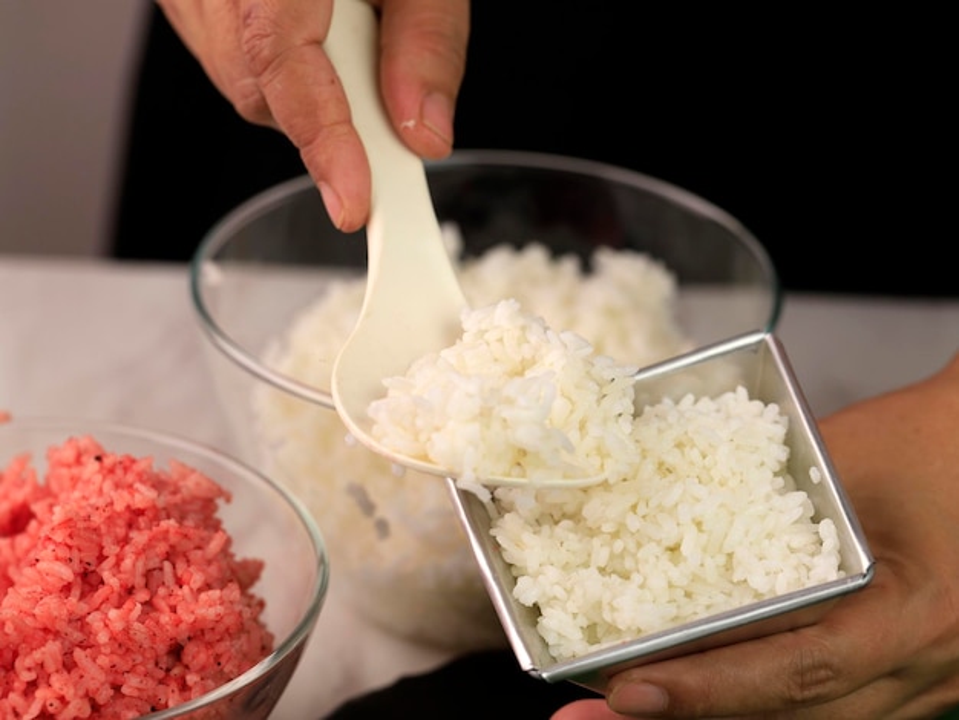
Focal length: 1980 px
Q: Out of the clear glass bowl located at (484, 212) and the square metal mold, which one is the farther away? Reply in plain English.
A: The clear glass bowl is farther.
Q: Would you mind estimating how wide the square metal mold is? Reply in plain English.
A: Around 10.0 centimeters across.
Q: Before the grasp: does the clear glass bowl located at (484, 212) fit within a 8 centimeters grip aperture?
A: No.
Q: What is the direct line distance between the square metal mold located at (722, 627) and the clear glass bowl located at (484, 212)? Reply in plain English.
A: Estimated: 31.5 centimeters.
